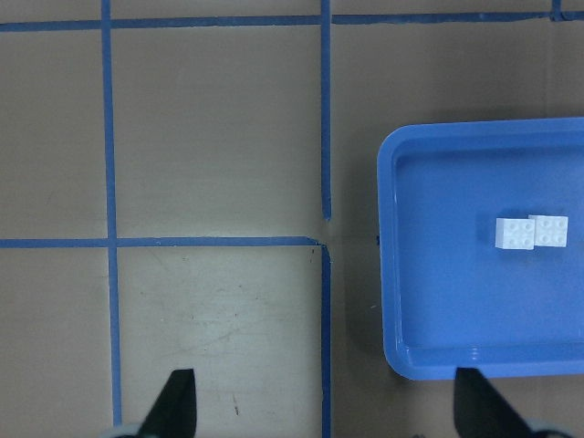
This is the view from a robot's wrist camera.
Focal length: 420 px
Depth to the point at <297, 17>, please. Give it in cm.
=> 45.9 cm.
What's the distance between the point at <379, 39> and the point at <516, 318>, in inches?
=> 13.4 in.
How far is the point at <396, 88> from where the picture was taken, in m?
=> 0.460 m.
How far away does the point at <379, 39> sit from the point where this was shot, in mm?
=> 458 mm.
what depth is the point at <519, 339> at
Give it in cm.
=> 47.0 cm.
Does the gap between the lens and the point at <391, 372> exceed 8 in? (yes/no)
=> Yes.
